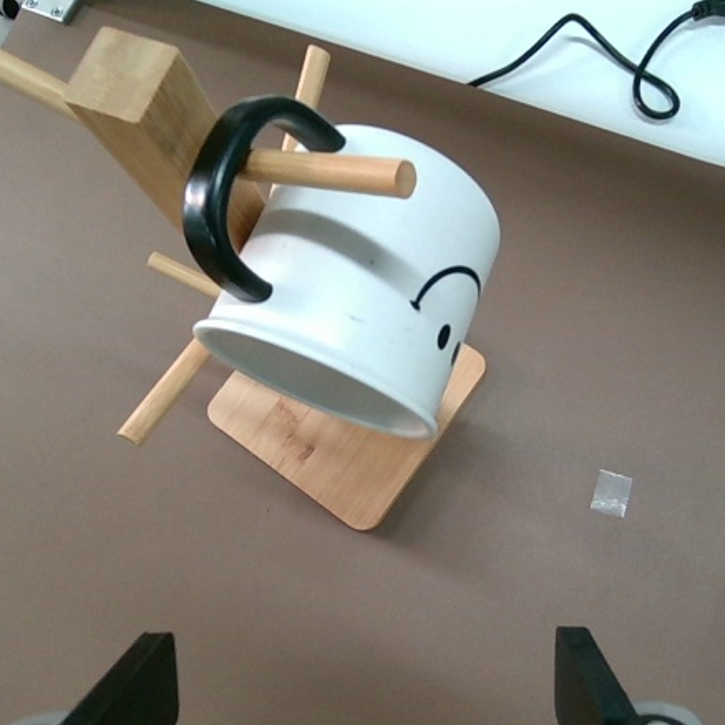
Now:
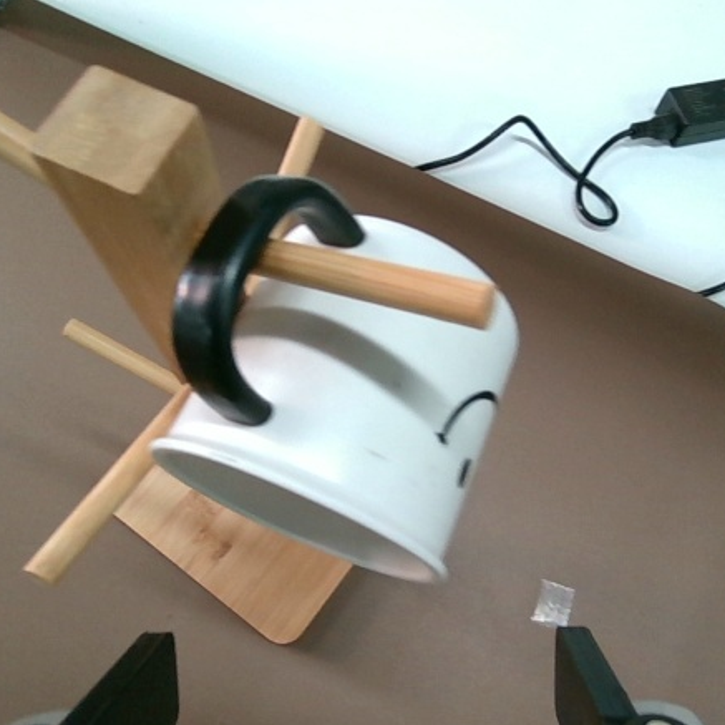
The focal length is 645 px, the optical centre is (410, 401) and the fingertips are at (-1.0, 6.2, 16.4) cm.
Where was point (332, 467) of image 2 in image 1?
[321, 330]
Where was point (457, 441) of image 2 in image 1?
[433, 309]
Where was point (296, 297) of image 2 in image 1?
[292, 199]
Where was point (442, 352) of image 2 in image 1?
[411, 232]
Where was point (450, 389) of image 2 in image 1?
[421, 264]
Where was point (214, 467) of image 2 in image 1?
[237, 338]
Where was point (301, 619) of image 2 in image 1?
[377, 509]
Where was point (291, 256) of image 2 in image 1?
[265, 159]
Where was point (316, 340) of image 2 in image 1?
[306, 232]
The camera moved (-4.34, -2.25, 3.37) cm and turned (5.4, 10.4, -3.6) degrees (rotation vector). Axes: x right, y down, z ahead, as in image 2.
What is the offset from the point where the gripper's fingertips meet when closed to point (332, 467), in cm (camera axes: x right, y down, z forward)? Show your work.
Match in image 1: (321, 330)
Lens distortion: small
Without the rotation = (321, 330) rotated by (-5.4, -10.4, 3.6) degrees = (201, 380)
Disparity in x = 201 - 332 = -131 px
Pixels from centre = 201 - 410 = -209 px
Depth = (focal length × move right - pixels from centre × move ahead) / disparity = (645 × (-4.34) - (-209) × 3.37) / (-131) = (-2799.3 - (-704.33)) / (-131) = -2094.97 / (-131) = 16.0 cm
Right of the camera = (x - centre x) × depth / focal length = (332 - 410) × 16.0 / 645 = -1.9 cm
Down from the camera = (y - centre y) × depth / focal length = (467 - 401) × 16.0 / 645 = 1.6 cm
From the fingertips = (right, down, depth) - fingertips = (-1.9, 1.6, 16.0) - (-1.0, 6.2, 16.4) = (-0.9, -4.6, -0.4) cm
If I closed now, would that point be between the fingertips? no
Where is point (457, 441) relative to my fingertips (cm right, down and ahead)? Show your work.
Match in image 1: (433, 309)
Lens distortion: small
Without the rotation = (433, 309) rotated by (-5.4, -10.4, 3.6) degrees = (319, 368)
Disparity in x = 319 - 457 = -138 px
Pixels from centre = 319 - 410 = -91 px
Depth = (focal length × move right - pixels from centre × move ahead) / disparity = (645 × (-4.34) - (-91) × 3.37) / (-138) = (-2799.3 - (-306.67)) / (-138) = -2492.63 / (-138) = 18.1 cm
Right of the camera = (x - centre x) × depth / focal length = (457 - 410) × 18.1 / 645 = 1.3 cm
Down from the camera = (y - centre y) × depth / focal length = (441 - 401) × 18.1 / 645 = 1.1 cm
From the fingertips = (right, down, depth) - fingertips = (1.3, 1.1, 18.1) - (-1.0, 6.2, 16.4) = (2.3, -5.1, 1.7) cm
If I closed now, would that point be between the fingertips? no
